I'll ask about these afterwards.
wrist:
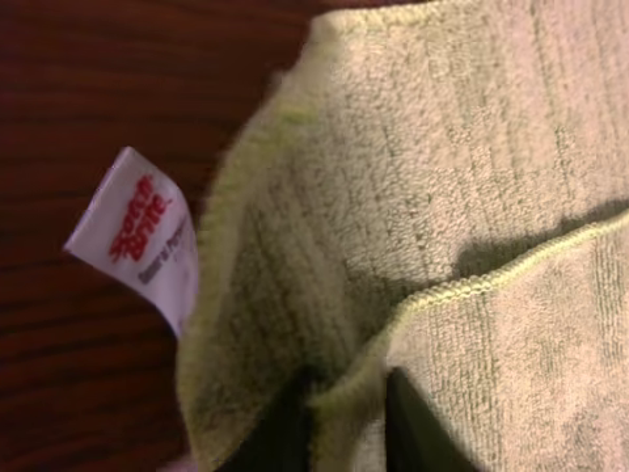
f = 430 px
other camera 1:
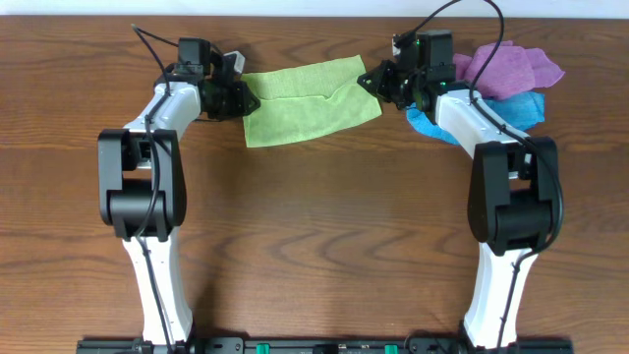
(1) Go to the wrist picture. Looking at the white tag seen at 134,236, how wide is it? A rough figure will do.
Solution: 25 millimetres
